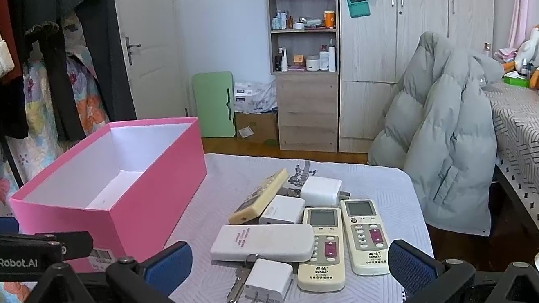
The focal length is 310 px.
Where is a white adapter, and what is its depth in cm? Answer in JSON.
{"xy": [282, 209], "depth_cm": 40.5}
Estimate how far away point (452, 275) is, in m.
0.077
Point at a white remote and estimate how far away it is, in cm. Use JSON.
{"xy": [263, 242], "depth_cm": 34.8}
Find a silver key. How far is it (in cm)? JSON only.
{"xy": [236, 283], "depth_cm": 32.2}
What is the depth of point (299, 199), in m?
0.428
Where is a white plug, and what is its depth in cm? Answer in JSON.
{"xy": [268, 282], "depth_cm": 30.1}
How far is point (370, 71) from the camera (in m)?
1.940
